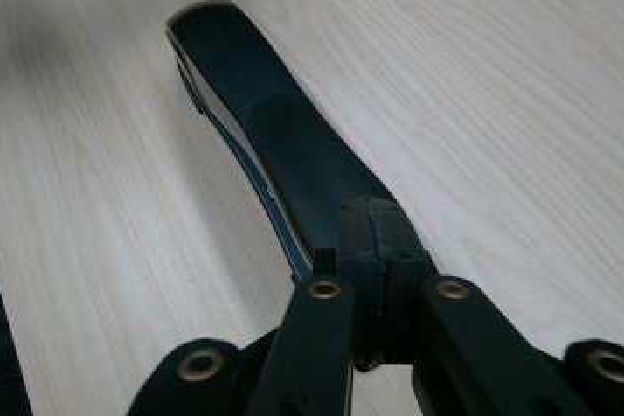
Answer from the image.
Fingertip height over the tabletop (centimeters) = 10.6
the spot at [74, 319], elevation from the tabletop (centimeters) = 0.0
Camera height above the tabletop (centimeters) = 21.3
